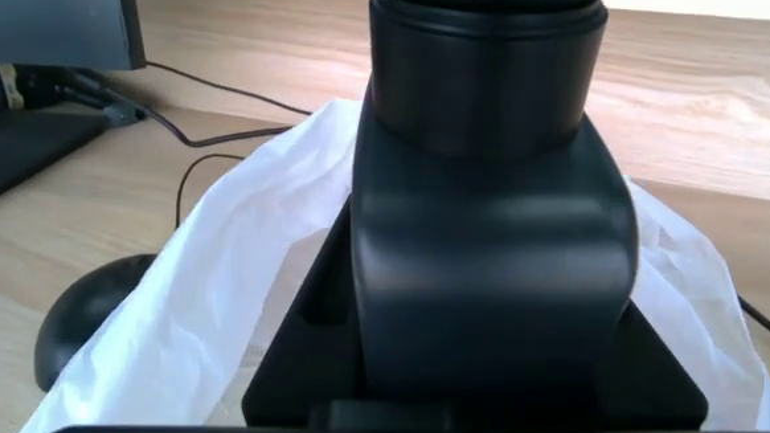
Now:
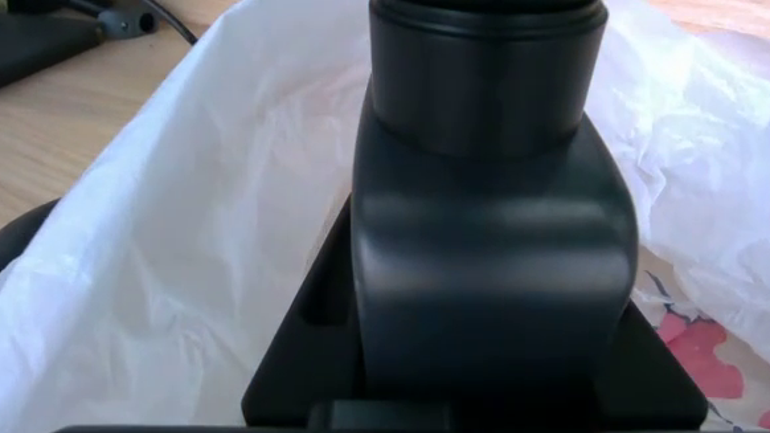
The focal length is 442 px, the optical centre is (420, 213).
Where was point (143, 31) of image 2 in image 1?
[138, 119]
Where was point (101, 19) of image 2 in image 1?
[105, 112]
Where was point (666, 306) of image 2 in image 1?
hidden
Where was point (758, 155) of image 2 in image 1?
hidden
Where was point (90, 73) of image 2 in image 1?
[99, 160]
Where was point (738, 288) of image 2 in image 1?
hidden
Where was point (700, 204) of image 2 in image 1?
hidden
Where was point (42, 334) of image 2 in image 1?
[145, 342]
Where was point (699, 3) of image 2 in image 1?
hidden
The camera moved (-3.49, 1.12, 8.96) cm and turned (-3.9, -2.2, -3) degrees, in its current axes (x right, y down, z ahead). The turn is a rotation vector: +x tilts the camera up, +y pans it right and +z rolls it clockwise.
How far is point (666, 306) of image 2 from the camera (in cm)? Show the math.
In image 1: hidden, so can't triangulate
Estimated depth ≈ 16.9 cm
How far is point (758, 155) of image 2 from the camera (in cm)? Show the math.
In image 1: hidden, so can't triangulate
Estimated depth ≈ 16.5 cm
